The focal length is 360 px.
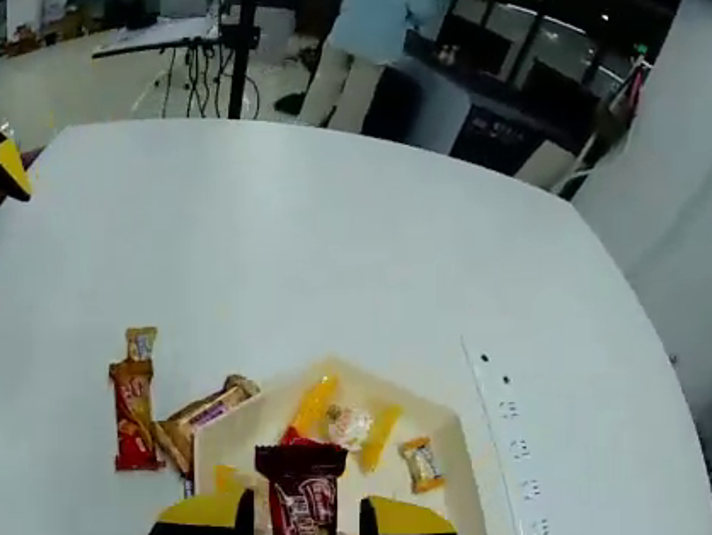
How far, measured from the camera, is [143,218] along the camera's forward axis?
351mm

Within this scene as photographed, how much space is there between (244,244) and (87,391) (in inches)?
8.46

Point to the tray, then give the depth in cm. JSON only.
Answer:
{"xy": [460, 503], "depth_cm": 22.2}

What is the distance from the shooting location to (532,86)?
9.828 ft

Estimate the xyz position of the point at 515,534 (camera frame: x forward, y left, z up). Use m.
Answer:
(0.230, -0.153, -0.221)

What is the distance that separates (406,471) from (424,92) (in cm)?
245.8

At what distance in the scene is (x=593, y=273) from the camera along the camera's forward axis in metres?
0.633

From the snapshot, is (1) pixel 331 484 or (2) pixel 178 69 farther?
(2) pixel 178 69

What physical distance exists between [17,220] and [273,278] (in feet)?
1.124

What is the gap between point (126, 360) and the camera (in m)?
0.231

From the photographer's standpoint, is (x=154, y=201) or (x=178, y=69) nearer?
(x=154, y=201)

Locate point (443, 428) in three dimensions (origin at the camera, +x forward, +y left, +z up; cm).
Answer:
(26.1, -7.4, -12.5)

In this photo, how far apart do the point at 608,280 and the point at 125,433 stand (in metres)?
0.857

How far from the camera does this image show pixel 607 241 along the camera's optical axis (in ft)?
6.621

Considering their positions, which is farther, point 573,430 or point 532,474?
point 573,430

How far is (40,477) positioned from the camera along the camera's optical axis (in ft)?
0.476

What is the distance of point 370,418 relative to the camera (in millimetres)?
244

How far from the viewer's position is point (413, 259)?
43.4 cm

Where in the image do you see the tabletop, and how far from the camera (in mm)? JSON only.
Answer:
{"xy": [298, 264], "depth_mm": 368}
